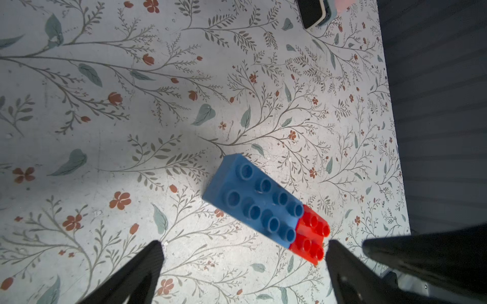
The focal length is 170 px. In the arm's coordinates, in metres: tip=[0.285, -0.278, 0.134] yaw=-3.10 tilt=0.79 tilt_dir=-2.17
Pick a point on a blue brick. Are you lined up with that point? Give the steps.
Blue brick: at (242, 191)
Going straight down, the gripper lands at: (190, 212)
Offset right in the picture ~ -0.003 m
Offset up in the picture ~ 0.029 m
Picture right, in the arm's axes = (cos(yaw), sin(yaw)) = (cos(-3.10), sin(-3.10)) = (-0.999, -0.042)
Picture up, in the arm's axes = (-sin(yaw), cos(yaw)) = (0.042, -0.999)
Move = offset right * picture right + offset up * picture up = -0.003 * (-0.999, -0.042) + 0.029 * (0.042, -0.999) = (0.004, -0.029) m
Target = tip + move = (0.285, -0.278) + (0.004, -0.029) = (0.289, -0.307) m
Distance to move = sqrt(0.004**2 + (-0.029)**2) = 0.029 m
Lined up (within 0.02 m)? 0.029 >= 0.02, so no
